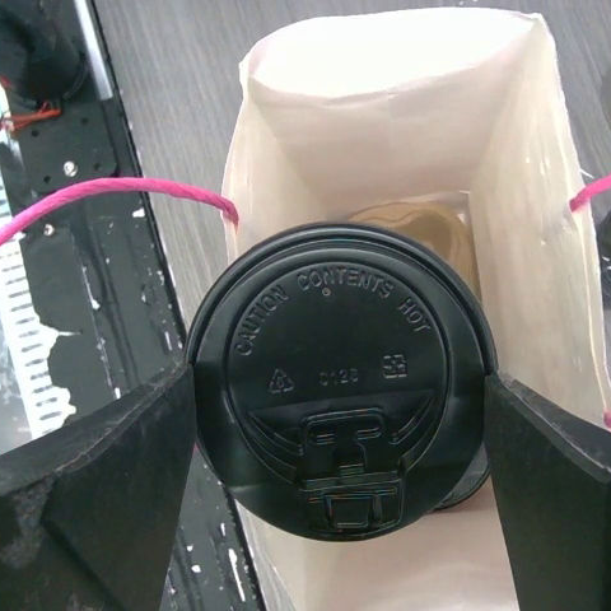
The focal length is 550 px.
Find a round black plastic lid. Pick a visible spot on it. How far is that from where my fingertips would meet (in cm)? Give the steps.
Where the fingertips would meet: pixel (339, 379), depth ≈ 14.9 cm
Round black plastic lid: pixel (340, 340), depth ≈ 14.0 cm
Ahead = object depth − fingertip depth = 14.0 − 14.9 = -0.9 cm
Right of the fingertips ≈ 0.0 cm
Down from the fingertips ≈ -1.1 cm
Straight-line distance = √(ahead² + right² + down²) = √((-0.9)² + 0.0² + (-1.1)²) = 1.4 cm
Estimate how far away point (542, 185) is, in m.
0.207
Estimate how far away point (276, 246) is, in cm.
13.9
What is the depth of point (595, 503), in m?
0.079
